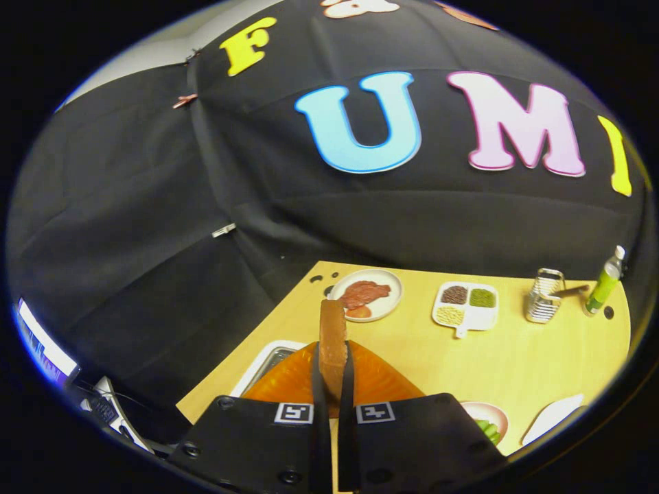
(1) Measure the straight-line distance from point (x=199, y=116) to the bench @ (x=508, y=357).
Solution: roughly 130.4 centimeters
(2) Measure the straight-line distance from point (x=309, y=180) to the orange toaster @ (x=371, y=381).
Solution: roughly 69.1 centimeters
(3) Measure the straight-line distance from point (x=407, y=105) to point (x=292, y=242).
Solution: roughly 69.7 centimeters
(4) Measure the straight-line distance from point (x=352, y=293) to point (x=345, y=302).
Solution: roughly 3.9 centimeters
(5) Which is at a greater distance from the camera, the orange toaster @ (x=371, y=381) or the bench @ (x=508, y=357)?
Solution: the bench
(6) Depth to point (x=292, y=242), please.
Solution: roughly 90.0 centimeters
